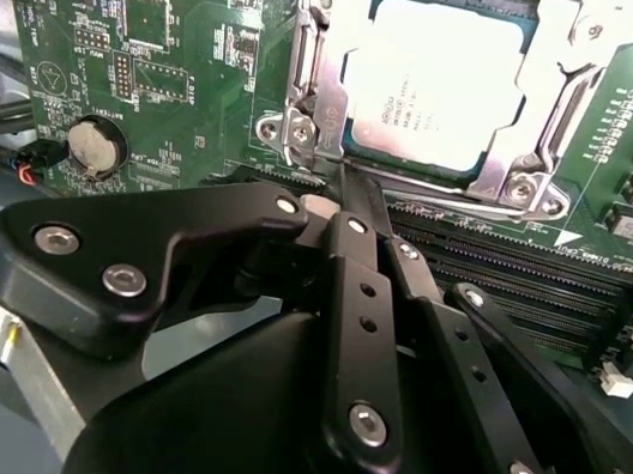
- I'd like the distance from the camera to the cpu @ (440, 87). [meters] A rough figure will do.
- 0.13 meters
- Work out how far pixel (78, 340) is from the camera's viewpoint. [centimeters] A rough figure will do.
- 7 centimeters
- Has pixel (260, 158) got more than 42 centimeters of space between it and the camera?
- no
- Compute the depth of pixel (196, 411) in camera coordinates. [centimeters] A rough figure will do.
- 6 centimeters
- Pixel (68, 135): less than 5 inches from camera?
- no
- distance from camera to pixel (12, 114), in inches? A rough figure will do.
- 8 inches
